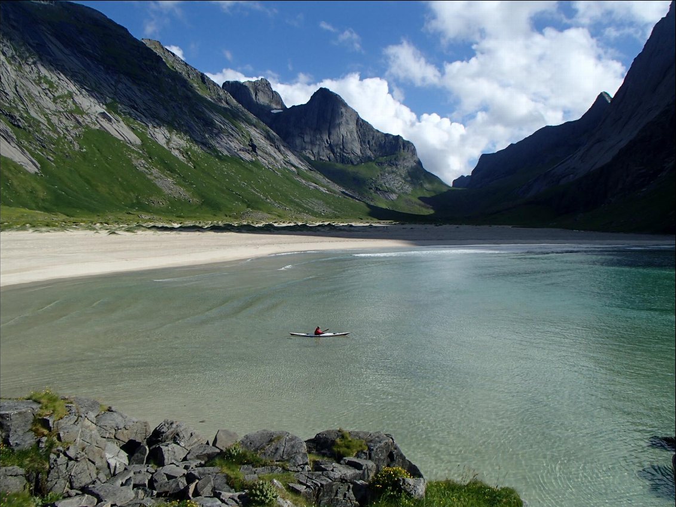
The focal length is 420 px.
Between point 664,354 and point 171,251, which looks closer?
point 664,354

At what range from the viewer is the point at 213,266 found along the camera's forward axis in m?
62.8

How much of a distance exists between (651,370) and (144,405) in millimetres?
27286

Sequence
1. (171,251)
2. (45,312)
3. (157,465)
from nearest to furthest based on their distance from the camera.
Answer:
(157,465), (45,312), (171,251)

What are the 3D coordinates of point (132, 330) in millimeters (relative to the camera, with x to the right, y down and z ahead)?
(-14846, 5590, 30310)

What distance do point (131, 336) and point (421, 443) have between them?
2158 cm

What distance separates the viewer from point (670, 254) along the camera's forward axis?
7732 centimetres

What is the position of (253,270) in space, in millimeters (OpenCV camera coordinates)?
(-11923, 2384, 59174)

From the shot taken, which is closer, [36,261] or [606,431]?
[606,431]

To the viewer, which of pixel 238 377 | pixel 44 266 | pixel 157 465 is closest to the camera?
pixel 157 465

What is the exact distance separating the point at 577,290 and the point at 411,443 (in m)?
38.5

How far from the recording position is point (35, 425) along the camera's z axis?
40.7 ft

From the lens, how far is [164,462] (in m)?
12.6

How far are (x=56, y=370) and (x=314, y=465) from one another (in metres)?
16.6

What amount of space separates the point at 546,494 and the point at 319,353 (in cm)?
1490

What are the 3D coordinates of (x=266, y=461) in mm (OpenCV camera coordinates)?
(-2188, 6391, 12863)

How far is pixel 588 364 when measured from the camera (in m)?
25.3

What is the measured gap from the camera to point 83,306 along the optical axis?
36.5 metres

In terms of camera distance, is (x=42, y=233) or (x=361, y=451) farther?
(x=42, y=233)

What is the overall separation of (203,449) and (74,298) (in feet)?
108

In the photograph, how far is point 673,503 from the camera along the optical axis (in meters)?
13.9

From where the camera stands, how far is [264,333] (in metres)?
30.2

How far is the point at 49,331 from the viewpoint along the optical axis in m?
28.9
